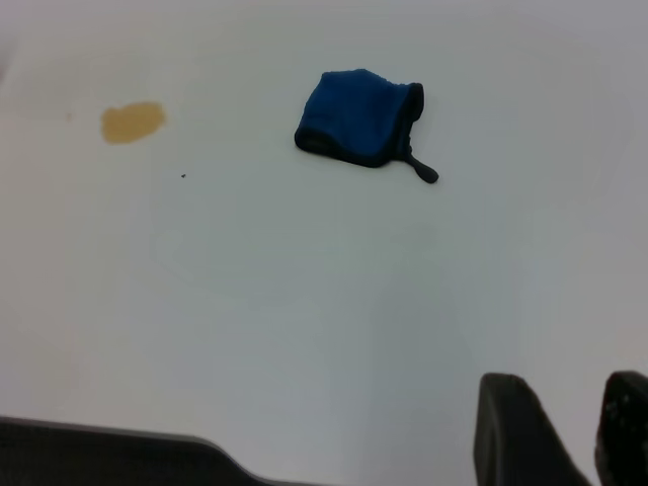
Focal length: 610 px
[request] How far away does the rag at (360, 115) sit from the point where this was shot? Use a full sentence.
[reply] The estimated depth of the rag at (360, 115) from the camera is 625 mm.
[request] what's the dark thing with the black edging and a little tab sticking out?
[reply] a folded cloth
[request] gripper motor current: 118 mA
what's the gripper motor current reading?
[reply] 118 mA
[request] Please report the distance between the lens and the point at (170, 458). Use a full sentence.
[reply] The photo places the point at (170, 458) at a depth of 450 mm.
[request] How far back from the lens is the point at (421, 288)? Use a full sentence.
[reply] The estimated depth of the point at (421, 288) from the camera is 529 mm.
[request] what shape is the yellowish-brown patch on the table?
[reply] It's an irregular, roughly oval blob.
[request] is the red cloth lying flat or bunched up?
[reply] no red cloth, it's blue
